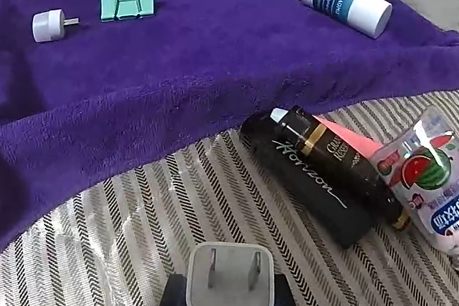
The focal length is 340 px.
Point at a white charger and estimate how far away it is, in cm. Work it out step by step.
Location: (230, 292)
Edges: (186, 287), (274, 292)
Size in pixels = sqrt((274 - 186)^2 + (292 - 287)^2) = 88 px
True size ≈ 2.7 cm
Distance from the camera = focal length * true size / size in pixels = 340 * 2.7 / 88 = 10.4 cm
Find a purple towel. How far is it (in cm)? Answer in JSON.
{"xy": [64, 115], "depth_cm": 12.6}
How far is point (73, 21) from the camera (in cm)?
20.6
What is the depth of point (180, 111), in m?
0.148
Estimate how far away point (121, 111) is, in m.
0.135
